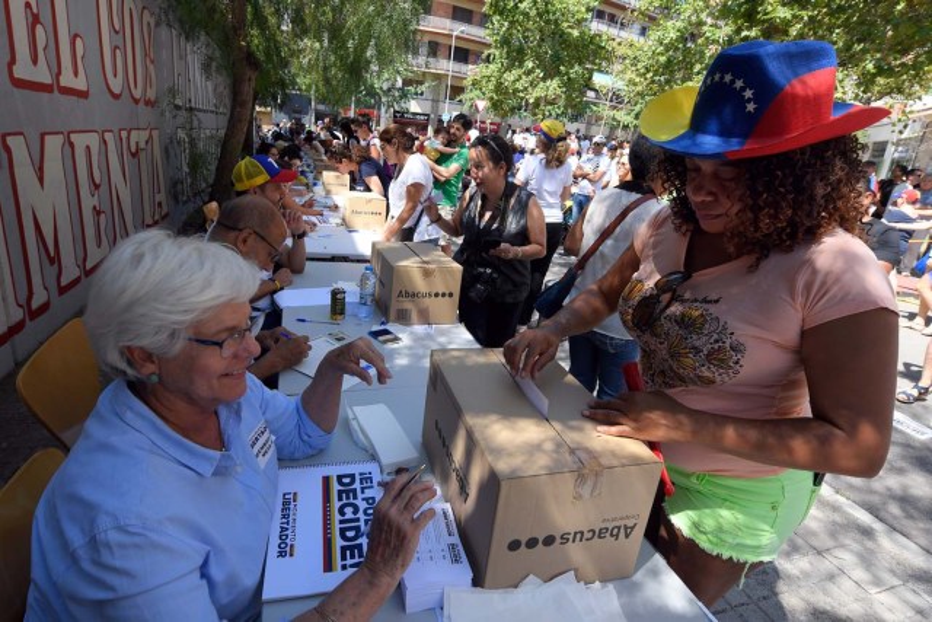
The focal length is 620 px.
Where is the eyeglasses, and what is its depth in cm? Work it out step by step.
Location: (229, 340)
Edge pixels: (192, 343), (261, 316)
Size in the image = √((261 − 192)² + (343 − 316)²) = 74 px
Actual size ≈ 10.6 cm
Distance from the camera = focal length × actual size ÷ size in the image = 620 × 10.6 ÷ 74 = 88.8 cm
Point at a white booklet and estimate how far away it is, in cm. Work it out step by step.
Location: (319, 526)
Edge pixels: (280, 599), (354, 462)
Size in the image = √((354 − 280)² + (599 − 462)²) = 156 px
Actual size ≈ 24.6 cm
Distance from the camera = focal length × actual size ÷ size in the image = 620 × 24.6 ÷ 156 = 97.8 cm
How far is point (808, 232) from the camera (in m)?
0.821
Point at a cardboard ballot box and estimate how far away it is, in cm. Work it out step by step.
Location: (533, 472)
Edge pixels: (431, 353), (632, 571)
Size in the image = √((632 − 431)² + (571 − 353)²) = 297 px
Actual size ≈ 41.8 cm
Distance from the camera = focal length × actual size ÷ size in the image = 620 × 41.8 ÷ 297 = 87.3 cm
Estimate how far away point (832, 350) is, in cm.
76.7
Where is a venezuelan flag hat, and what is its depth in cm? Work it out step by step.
Location: (757, 105)
Edge pixels: (641, 123), (886, 108)
Size in the image = √((886 − 641)² + (123 − 108)²) = 245 px
Actual size ≈ 32.7 cm
Distance from the camera = focal length × actual size ÷ size in the image = 620 × 32.7 ÷ 245 = 82.8 cm
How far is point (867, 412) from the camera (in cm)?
76.0
